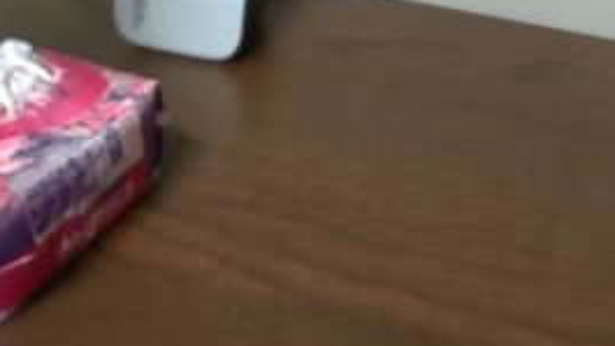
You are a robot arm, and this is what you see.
1. Please tell me the depth of pixel [107, 161] as seen from the camera. Give it in centimetres.
33.5 cm.
2. How far into the scene is pixel [469, 314], counting from the camera? Give it in centimetres.
33.3 cm.
3. Does pixel [567, 161] or pixel [193, 286] sit farther from the camera?
Pixel [567, 161].
4. For this image, determine the depth of pixel [163, 54]. Give it in centimetres.
49.9 cm.
